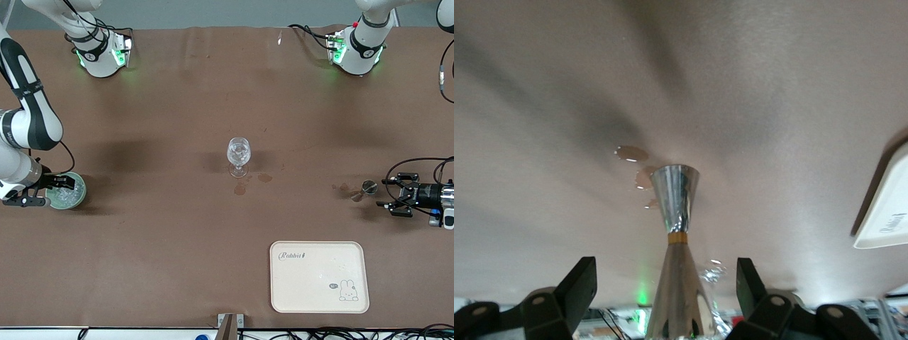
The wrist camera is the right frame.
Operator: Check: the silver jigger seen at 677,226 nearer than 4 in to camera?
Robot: nope
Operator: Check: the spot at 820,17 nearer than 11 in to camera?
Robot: yep
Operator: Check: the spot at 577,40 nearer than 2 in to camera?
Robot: nope
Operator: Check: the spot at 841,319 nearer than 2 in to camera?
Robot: nope
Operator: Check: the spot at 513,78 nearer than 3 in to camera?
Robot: nope
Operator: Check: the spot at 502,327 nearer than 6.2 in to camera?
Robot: yep
